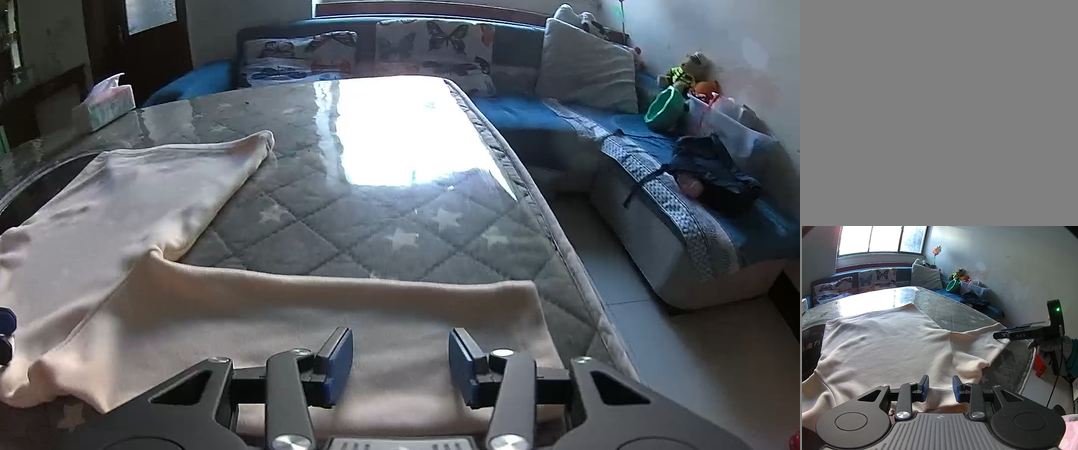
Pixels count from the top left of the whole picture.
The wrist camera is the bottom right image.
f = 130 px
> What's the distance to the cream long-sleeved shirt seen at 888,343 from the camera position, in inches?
9.1 in
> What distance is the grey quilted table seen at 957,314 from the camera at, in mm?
426 mm
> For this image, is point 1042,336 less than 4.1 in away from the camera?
no
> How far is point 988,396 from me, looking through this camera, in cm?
9.0 cm
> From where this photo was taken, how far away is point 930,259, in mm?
2462 mm
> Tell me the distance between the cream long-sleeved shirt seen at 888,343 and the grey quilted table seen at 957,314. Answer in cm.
27.3 cm
